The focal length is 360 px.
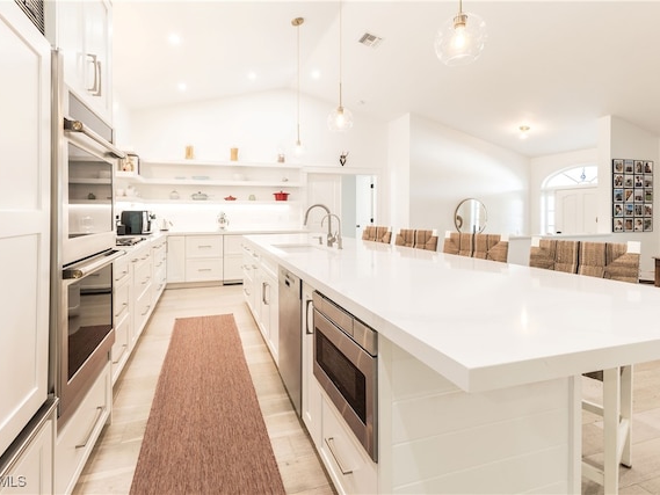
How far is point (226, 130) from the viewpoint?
643 cm

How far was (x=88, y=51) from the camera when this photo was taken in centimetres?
149

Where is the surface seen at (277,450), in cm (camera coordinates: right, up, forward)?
(-25, -95, 167)

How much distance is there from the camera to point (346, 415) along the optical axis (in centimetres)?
113

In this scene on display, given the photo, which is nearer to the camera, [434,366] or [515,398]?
[434,366]

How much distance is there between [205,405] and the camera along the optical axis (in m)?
2.06

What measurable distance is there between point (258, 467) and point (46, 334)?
1.00m

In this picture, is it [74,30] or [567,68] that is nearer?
[74,30]

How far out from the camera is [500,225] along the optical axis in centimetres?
760

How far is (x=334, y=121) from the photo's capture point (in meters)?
3.74

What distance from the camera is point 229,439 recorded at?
174cm

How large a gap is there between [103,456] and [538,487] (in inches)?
68.6

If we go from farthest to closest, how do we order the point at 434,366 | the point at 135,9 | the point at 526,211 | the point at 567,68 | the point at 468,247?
the point at 526,211, the point at 567,68, the point at 135,9, the point at 468,247, the point at 434,366

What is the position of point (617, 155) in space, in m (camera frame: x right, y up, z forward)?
(4.49, 1.43, 5.77)

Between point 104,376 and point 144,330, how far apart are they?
192 cm

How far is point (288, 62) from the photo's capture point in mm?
5542

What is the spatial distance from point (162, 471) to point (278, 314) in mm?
976

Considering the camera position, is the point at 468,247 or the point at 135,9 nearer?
the point at 468,247

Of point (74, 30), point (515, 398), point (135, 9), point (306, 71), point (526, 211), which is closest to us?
point (515, 398)

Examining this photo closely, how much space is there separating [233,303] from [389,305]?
399cm

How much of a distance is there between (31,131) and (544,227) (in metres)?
8.76

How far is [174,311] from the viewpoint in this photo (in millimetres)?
4259

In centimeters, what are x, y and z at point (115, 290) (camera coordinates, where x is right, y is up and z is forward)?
(-120, -24, 196)
